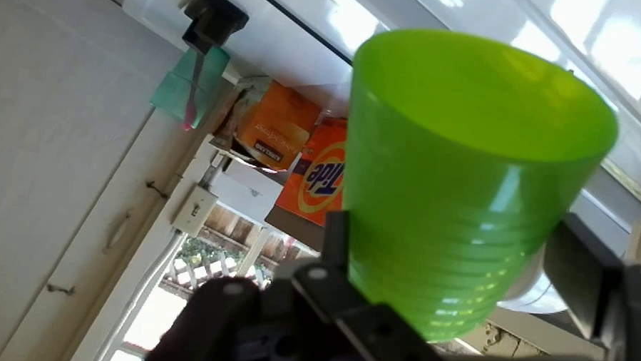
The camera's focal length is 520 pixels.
nearer the camera, the surface at (195, 8) or the surface at (38, 6): The surface at (195, 8)
the surface at (402, 19) compared to the surface at (625, 225), nearer: The surface at (402, 19)
camera range to the surface at (123, 44): 126.7cm
viewer distance to the surface at (186, 160): 130.8cm
estimated depth of the surface at (108, 302): 126.5cm
real distance the surface at (186, 160) to the surface at (625, 225): 98.9cm
